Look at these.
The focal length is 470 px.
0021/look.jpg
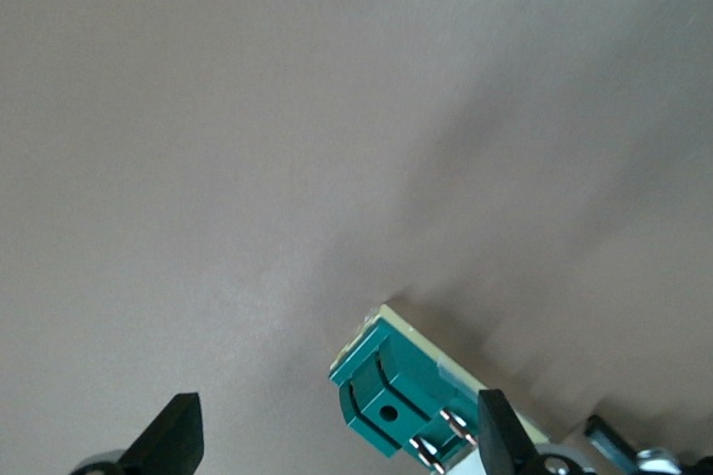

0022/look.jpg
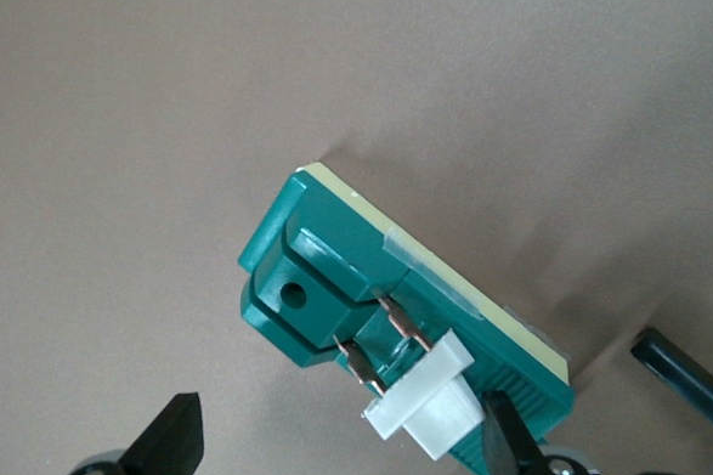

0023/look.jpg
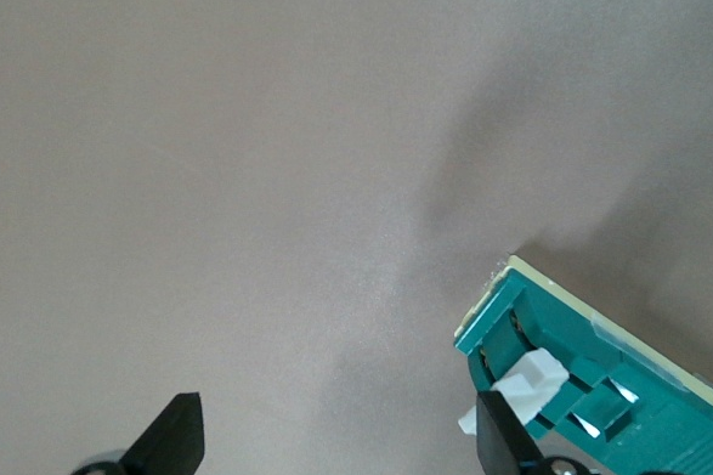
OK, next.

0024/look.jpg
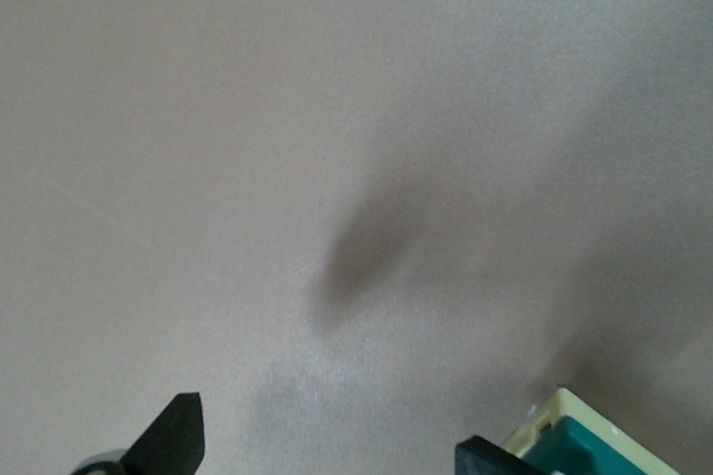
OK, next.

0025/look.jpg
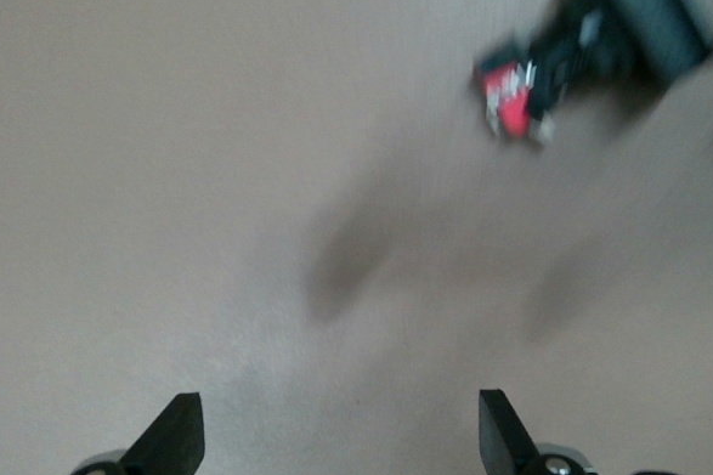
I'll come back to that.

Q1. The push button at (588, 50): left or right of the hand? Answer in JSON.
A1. {"answer": "right"}

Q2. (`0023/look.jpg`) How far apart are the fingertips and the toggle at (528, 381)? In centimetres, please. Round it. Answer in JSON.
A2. {"answer_cm": 7}

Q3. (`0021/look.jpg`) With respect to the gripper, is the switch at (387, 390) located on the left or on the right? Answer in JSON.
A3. {"answer": "right"}

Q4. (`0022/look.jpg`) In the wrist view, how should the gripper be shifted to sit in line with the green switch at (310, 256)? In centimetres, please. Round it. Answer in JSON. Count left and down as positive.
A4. {"left_cm": 1, "down_cm": -5}

